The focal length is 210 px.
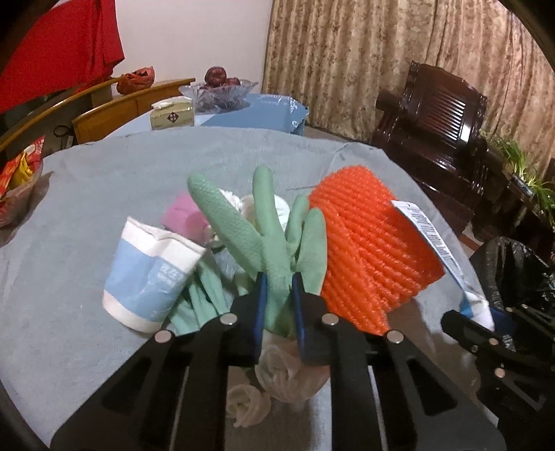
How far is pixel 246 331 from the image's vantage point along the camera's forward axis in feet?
0.241

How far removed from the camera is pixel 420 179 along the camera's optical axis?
100.9cm

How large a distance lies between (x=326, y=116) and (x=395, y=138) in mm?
1137

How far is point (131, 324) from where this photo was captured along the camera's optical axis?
0.106 meters

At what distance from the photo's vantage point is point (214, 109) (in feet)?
1.879

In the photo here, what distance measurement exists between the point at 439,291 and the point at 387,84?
1.996 m

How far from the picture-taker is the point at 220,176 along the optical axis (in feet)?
0.974

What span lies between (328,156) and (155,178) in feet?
0.974

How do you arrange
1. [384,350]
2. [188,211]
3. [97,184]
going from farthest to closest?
[97,184] → [188,211] → [384,350]

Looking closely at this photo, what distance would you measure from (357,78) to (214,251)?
83.48 inches

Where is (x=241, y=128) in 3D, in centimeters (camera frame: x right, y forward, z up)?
(-8.6, 44.0, 22.5)

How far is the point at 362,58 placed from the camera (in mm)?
1389

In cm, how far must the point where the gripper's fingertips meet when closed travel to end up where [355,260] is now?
5.4

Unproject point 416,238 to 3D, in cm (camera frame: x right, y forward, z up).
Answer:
(10.7, 14.2, -0.8)

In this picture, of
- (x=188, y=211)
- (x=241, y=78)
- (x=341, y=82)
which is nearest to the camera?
(x=188, y=211)

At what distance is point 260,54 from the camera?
1796 millimetres

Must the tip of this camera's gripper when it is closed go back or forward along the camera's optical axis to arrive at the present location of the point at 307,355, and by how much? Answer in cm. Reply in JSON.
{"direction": "back", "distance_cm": 6.6}

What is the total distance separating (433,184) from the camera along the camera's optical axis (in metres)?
0.966

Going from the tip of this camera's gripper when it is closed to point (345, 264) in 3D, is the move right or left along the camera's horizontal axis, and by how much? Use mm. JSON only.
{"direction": "right", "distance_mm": 45}

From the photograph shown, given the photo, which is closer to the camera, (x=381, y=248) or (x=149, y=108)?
(x=381, y=248)

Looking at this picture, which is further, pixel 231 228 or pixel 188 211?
pixel 188 211

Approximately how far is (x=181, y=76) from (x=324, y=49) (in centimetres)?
135.3

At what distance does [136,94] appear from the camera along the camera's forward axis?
32.23 inches

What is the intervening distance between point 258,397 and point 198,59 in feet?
6.840

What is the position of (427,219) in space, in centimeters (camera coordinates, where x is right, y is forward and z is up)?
(12.2, 14.6, 0.7)

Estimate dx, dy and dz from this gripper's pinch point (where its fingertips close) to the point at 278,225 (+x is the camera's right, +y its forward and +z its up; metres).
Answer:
(-0.001, 0.010, 0.037)

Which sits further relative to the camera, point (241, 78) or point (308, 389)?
point (241, 78)
